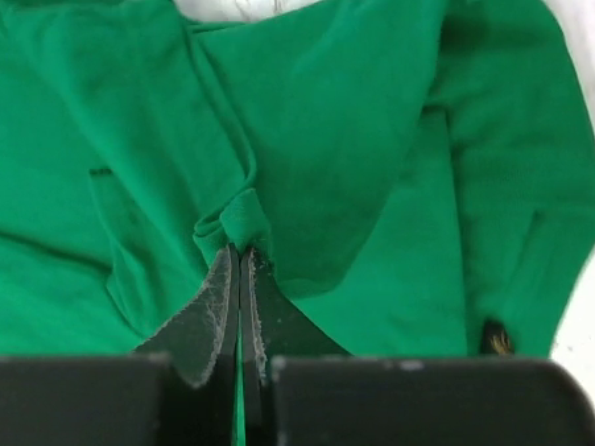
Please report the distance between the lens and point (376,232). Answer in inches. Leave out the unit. 9.3
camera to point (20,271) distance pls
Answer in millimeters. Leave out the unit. 293
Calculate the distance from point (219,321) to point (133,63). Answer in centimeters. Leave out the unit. 17.7
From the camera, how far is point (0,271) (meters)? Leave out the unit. 0.297
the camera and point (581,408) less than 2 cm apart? Nope
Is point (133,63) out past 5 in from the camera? Yep
